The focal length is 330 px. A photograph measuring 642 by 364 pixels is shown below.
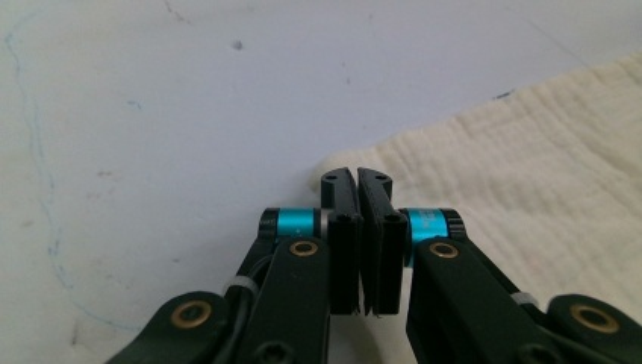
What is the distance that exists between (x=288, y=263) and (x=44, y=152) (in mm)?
115

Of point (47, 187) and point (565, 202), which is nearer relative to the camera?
point (47, 187)

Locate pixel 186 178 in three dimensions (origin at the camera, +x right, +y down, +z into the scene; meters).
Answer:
(-0.051, -0.001, 0.124)

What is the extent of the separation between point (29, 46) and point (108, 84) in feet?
0.144

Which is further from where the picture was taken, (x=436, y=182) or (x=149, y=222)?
(x=436, y=182)

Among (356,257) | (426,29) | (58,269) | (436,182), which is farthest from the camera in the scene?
(426,29)

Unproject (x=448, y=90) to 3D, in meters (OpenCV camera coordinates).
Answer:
(0.068, -0.049, 0.173)

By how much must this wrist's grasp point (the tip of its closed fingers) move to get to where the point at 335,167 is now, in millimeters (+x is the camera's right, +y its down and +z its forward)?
(-4, -13, 23)

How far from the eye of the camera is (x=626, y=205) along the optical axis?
14.8 cm

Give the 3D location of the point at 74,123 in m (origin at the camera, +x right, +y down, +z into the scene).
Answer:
(-0.098, -0.023, 0.130)

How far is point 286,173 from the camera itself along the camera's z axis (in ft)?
0.431

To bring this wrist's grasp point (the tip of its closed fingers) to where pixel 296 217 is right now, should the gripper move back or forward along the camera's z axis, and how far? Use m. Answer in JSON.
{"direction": "back", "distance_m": 0.029}

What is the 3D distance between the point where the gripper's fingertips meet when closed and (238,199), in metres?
0.041

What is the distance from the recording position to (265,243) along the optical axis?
8.1 centimetres

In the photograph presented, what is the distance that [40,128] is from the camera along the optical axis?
4.99 inches

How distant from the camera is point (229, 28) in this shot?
0.175m

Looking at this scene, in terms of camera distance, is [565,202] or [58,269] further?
[565,202]

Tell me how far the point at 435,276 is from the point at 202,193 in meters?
0.090

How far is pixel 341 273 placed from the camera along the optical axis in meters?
0.078

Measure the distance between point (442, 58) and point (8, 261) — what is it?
0.210 meters

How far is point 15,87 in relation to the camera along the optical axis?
13.5 cm

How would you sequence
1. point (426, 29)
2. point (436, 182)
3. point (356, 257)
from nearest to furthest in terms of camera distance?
point (356, 257) < point (436, 182) < point (426, 29)

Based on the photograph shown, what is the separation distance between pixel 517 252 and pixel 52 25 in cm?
23.3

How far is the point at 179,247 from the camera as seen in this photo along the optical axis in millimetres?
110

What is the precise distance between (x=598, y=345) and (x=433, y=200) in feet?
0.281

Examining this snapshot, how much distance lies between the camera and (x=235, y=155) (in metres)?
0.133

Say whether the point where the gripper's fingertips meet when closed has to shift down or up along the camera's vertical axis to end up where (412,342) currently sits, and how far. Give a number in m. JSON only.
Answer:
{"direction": "down", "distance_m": 0.029}
